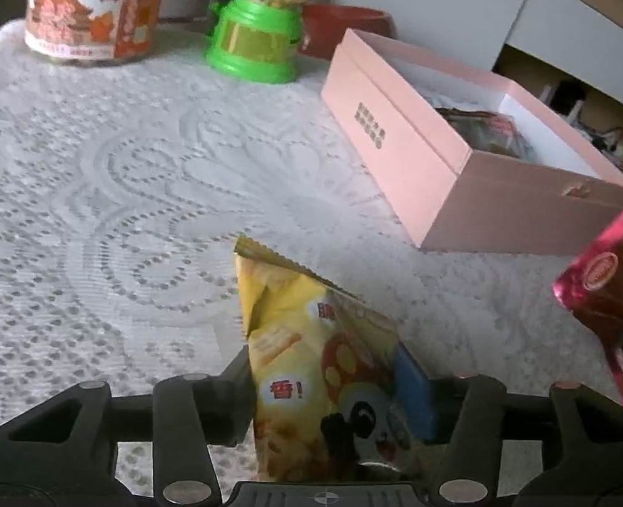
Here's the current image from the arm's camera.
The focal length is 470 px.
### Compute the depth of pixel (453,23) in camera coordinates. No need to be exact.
92 cm.

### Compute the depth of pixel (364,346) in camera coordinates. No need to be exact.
14 cm.

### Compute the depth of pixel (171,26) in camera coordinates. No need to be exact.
71 cm.

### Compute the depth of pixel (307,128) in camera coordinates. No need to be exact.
34 cm.

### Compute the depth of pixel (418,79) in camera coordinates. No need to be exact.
40 cm.

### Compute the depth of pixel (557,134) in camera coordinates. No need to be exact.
38 cm.

